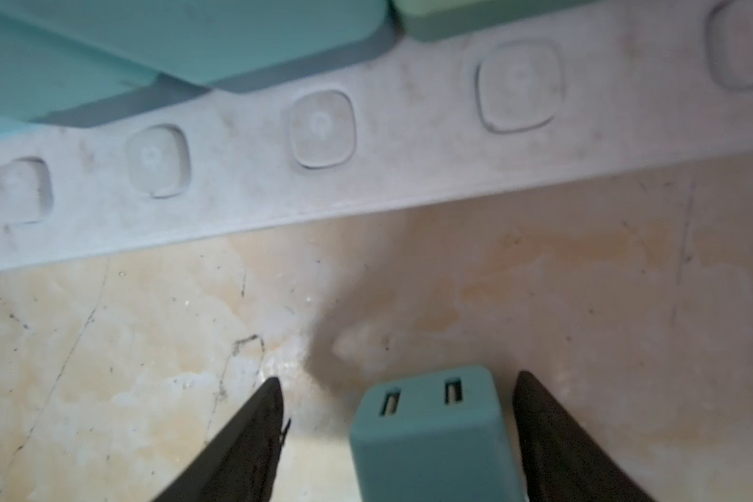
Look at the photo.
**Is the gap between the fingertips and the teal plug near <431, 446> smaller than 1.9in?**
yes

